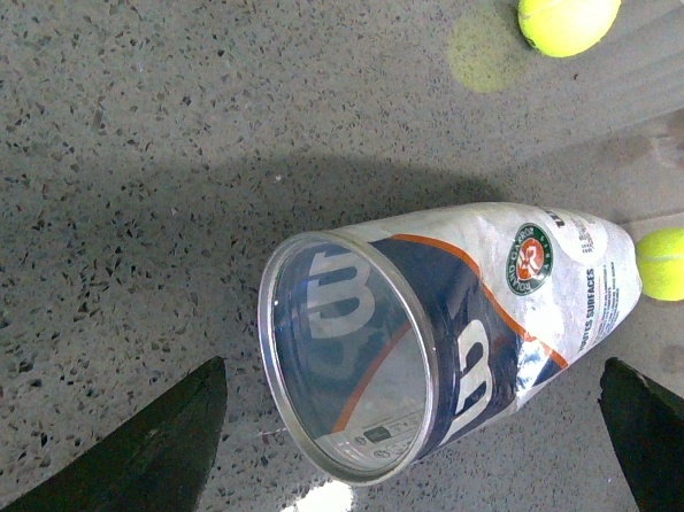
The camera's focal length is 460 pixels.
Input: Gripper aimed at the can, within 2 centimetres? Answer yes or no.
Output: yes
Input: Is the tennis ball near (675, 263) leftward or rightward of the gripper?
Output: right
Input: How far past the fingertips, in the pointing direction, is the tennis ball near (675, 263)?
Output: ~27.3 centimetres
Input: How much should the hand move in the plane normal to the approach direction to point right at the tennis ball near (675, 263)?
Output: right: 26.0 centimetres, then down: 11.4 centimetres
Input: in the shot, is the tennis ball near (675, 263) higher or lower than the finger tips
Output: higher
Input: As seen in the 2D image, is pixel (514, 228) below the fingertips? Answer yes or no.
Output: no
